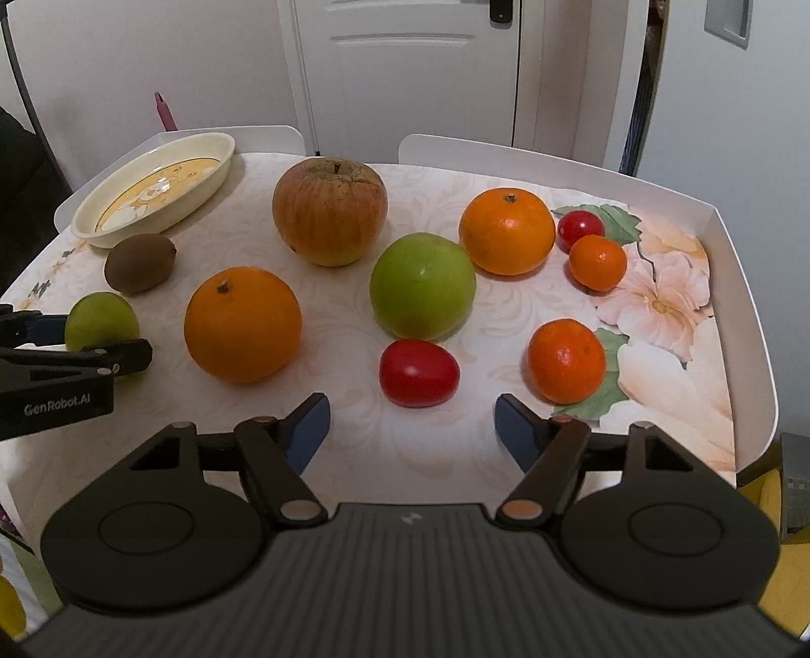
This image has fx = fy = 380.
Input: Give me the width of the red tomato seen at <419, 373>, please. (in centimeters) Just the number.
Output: 3.6
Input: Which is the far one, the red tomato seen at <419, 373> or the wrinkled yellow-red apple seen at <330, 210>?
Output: wrinkled yellow-red apple
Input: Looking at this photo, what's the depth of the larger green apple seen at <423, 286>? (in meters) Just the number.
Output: 0.174
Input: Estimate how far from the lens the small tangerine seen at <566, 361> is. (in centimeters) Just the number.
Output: 15.4
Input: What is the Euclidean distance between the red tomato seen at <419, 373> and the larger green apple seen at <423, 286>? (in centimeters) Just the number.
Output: 4.0
